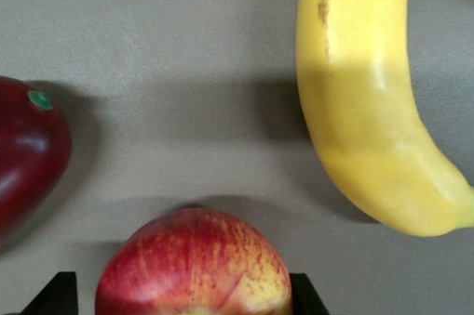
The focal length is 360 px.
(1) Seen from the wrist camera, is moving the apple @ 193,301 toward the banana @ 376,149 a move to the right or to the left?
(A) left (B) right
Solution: B
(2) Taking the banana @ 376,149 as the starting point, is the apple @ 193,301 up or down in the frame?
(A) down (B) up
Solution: A
